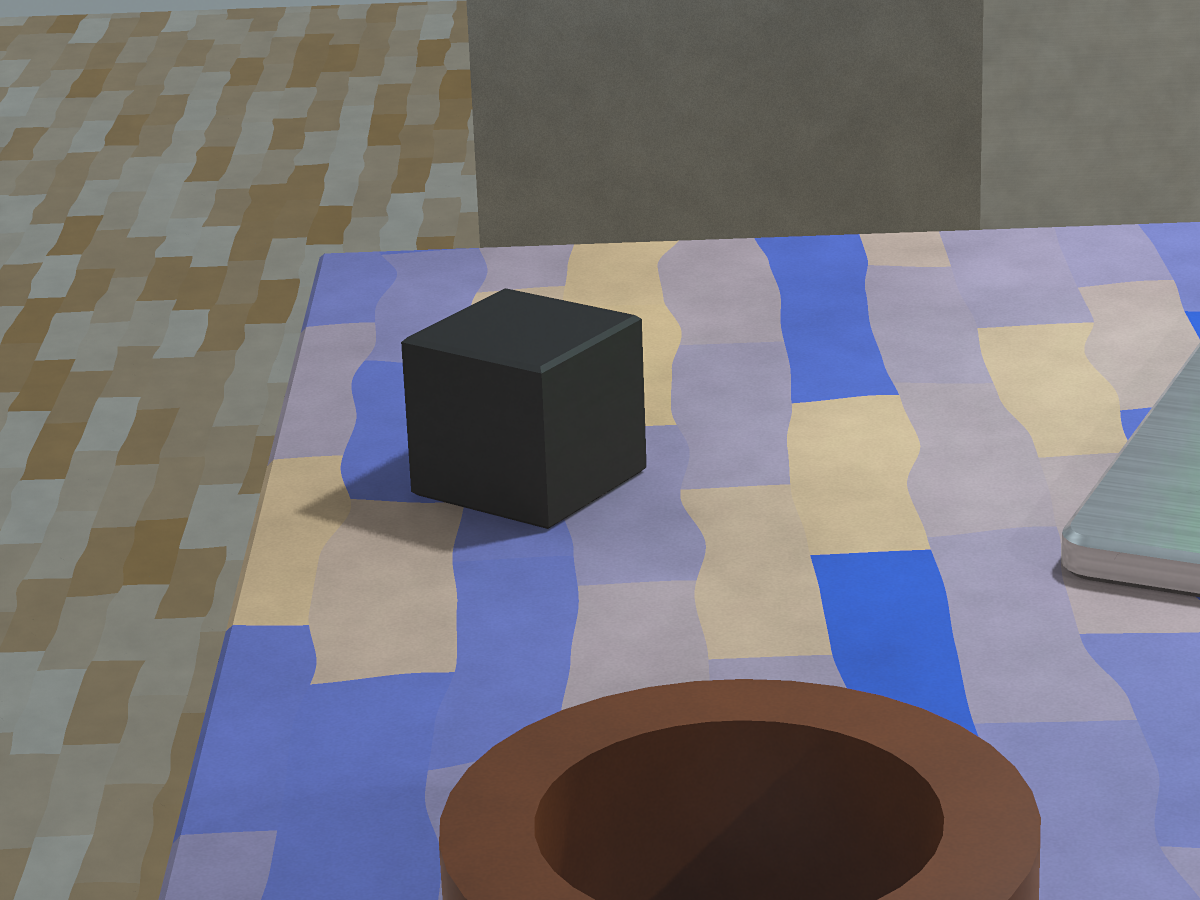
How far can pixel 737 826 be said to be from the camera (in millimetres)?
590

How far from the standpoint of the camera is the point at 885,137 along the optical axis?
267.2 centimetres

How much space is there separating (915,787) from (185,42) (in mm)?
4451

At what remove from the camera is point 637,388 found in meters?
0.805

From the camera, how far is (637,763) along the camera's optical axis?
57.9cm

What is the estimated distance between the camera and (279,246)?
3.898m

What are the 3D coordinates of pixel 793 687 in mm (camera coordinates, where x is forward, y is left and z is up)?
(593, -39, -48)

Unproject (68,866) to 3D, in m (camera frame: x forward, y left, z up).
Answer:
(2.444, 0.442, -0.346)

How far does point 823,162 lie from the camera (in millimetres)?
2681

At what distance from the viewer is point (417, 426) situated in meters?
0.797

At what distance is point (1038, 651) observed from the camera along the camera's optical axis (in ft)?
2.323

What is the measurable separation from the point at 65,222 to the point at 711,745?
11.627 ft

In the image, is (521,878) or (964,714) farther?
(964,714)

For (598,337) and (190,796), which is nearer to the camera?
(190,796)

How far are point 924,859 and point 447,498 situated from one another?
0.266 meters

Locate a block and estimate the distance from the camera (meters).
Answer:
(525,406), 0.772 meters

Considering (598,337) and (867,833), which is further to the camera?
(598,337)

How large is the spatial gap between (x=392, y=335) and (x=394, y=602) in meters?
0.193
